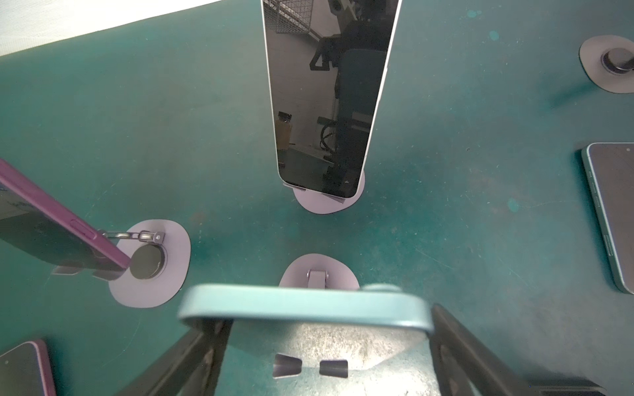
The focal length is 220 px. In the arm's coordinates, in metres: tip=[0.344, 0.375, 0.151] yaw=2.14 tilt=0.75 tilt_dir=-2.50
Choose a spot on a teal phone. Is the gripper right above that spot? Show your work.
Teal phone: pixel (305, 305)
Where the gripper would land: (334, 287)
Error right in the picture ≈ -0.002 m
Error up in the picture ≈ 0.012 m (measured in the arm's xy plane; from this camera angle, the point appears below the landing spot)
Picture right, in the arm's axes = (cos(yaw), sin(yaw)) = (cos(2.14), sin(2.14)) = (-0.539, 0.842)
Picture up, in the arm's axes = (-sin(yaw), cos(yaw)) = (-0.842, -0.539)
Move = error right × picture right + error up × picture up = -0.002 × (-0.539, 0.842) + 0.012 × (-0.842, -0.539) = (-0.009, -0.008) m
Target = tip + move = (0.344, 0.375) + (-0.009, -0.008) = (0.335, 0.367) m
Length of the move = √((-0.009)² + (-0.008)²) = 0.012 m
Lined up (within 0.02 m)? 0.012 < 0.02, so yes
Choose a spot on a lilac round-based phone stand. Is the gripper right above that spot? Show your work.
Lilac round-based phone stand: pixel (319, 271)
Where the gripper would land: (334, 287)
Error right in the picture ≈ -0.016 m
Error up in the picture ≈ 0.015 m
Picture right, in the arm's axes = (cos(yaw), sin(yaw)) = (cos(2.14), sin(2.14)) = (-0.539, 0.842)
Picture up, in the arm's axes = (-sin(yaw), cos(yaw)) = (-0.842, -0.539)
Move = error right × picture right + error up × picture up = -0.016 × (-0.539, 0.842) + 0.015 × (-0.842, -0.539) = (-0.004, -0.022) m
Target = tip + move = (0.344, 0.375) + (-0.004, -0.022) = (0.340, 0.353) m
Length of the move = √((-0.004)² + (-0.022)²) = 0.022 m
Lined up (within 0.02 m)? 0.022 ≥ 0.02, so no
